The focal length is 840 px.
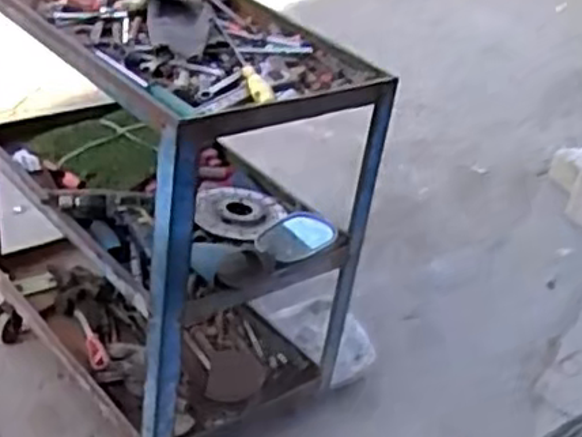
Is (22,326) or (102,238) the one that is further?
(22,326)

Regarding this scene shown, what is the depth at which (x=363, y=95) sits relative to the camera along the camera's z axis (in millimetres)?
1277

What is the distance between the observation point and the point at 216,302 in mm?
1489

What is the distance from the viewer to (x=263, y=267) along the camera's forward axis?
4.825ft

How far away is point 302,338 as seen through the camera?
5.040 feet

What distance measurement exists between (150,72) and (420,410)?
2.927 feet

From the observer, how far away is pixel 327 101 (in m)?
1.232

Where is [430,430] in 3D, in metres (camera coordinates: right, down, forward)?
(0.278, 0.422, 1.658)

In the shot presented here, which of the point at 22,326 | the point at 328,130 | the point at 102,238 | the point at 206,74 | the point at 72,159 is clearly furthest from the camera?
the point at 328,130

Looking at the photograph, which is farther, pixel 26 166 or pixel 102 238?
pixel 26 166

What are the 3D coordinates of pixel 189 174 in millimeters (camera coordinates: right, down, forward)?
(-135, -58, 1139)

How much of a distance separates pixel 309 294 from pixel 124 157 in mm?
431

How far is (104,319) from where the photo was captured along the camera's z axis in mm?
1690

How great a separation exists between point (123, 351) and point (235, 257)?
0.328 metres

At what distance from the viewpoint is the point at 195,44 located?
1282 millimetres

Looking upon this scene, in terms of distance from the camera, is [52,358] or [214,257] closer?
[214,257]

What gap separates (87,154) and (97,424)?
1.621 ft

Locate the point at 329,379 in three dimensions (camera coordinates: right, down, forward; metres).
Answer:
(0.072, 0.298, 1.553)

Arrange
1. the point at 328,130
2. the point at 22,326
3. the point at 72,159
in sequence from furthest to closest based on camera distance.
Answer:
the point at 328,130, the point at 22,326, the point at 72,159

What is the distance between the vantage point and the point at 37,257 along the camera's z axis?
1804mm

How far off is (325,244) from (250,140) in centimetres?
142.3

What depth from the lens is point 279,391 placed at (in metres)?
1.544

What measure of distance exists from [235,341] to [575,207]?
1.205m
